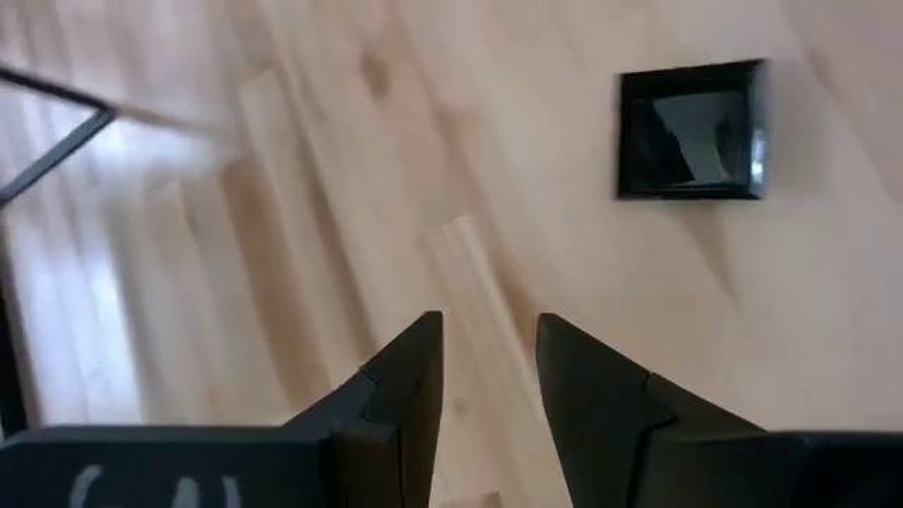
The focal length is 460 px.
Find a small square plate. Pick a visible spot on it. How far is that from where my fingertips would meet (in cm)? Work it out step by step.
Where the fingertips would meet: pixel (497, 337), depth ≈ 11.0 cm
Small square plate: pixel (694, 107), depth ≈ 21.7 cm
Ahead = object depth − fingertip depth = 21.7 − 11.0 = 10.7 cm
Right of the fingertips ≈ 10.5 cm
Down from the fingertips ≈ -9.1 cm
Distance = √(ahead² + right² + down²) = √(10.7² + 10.5² + (-9.1)²) = 17.5 cm
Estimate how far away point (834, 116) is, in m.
0.21
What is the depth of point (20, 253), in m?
0.47
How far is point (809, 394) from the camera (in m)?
0.20
